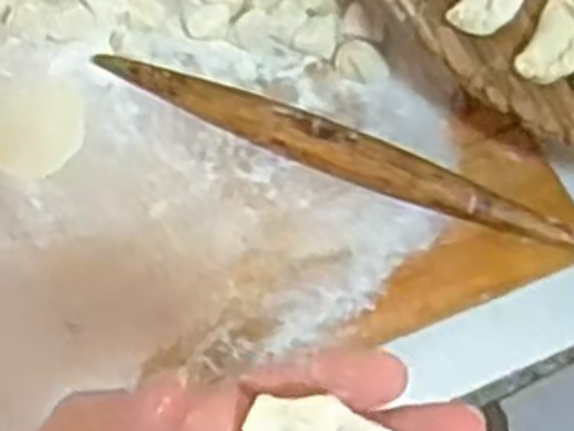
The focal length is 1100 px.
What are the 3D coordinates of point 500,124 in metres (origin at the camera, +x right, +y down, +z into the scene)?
(0.138, -0.060, 0.740)

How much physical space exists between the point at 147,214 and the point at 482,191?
8.17 inches

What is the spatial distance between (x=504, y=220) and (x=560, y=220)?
0.117ft

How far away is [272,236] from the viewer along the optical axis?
2.273 feet

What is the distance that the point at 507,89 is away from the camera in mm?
638

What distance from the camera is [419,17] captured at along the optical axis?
64.7cm

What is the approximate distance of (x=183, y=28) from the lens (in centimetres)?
72.5

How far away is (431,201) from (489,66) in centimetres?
9.8

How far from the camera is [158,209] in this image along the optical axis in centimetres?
69.2

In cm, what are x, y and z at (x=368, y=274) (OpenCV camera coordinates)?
(4.9, 3.5, 68.9)

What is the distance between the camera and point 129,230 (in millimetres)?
685

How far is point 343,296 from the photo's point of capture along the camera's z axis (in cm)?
68.1

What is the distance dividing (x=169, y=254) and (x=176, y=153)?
67 mm

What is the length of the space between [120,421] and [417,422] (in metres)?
0.084

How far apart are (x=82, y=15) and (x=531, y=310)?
1.167 ft

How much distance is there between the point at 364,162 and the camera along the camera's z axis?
0.690 metres

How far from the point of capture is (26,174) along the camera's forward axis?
67.9cm

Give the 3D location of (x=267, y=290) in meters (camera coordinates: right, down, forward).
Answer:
(-0.013, 0.045, 0.678)
